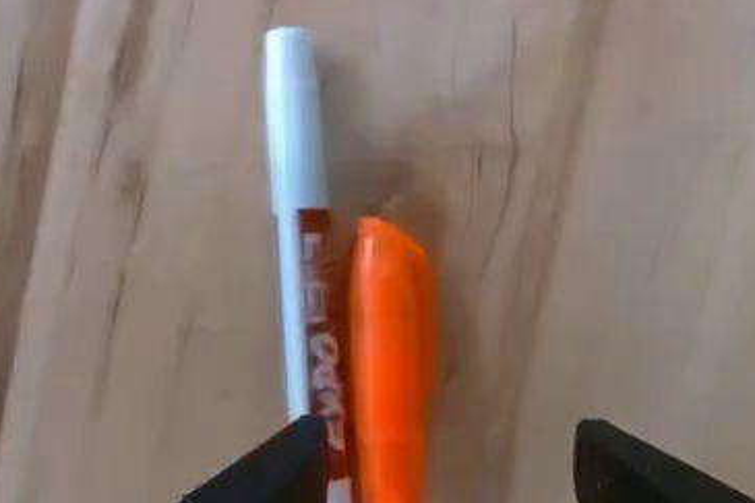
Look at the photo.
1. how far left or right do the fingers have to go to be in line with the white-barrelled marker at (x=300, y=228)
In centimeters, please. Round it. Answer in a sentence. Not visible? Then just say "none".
The TCP must translate sideways to align with the white-barrelled marker at (x=300, y=228), by 3 cm left.
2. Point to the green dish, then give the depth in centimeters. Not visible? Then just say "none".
none
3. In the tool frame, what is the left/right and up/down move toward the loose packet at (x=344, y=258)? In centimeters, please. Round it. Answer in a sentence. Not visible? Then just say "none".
none
